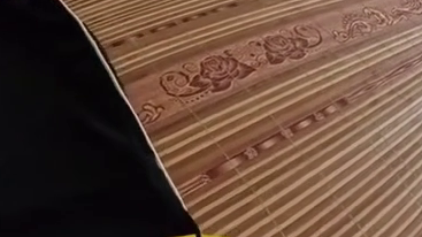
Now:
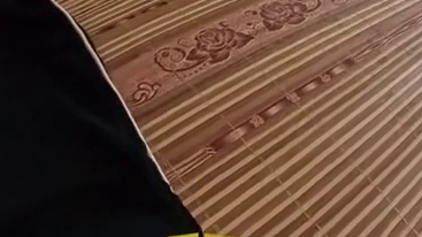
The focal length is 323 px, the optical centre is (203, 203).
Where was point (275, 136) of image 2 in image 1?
[267, 168]
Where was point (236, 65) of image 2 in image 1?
[236, 95]
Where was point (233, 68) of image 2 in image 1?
[234, 98]
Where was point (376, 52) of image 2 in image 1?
[370, 93]
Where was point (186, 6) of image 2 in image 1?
[194, 30]
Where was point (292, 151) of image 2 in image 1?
[281, 184]
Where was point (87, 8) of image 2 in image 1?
[98, 20]
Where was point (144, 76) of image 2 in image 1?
[148, 97]
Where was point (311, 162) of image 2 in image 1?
[297, 197]
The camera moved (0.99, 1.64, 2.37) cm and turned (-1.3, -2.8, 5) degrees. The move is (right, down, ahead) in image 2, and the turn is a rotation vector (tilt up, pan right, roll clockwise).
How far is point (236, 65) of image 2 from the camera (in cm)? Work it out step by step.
In image 1: (236, 95)
Lens distortion: too large to triangulate
Depth ≈ 37.1 cm
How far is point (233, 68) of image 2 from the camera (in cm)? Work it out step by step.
In image 1: (234, 98)
Lens distortion: too large to triangulate
Depth ≈ 36.9 cm
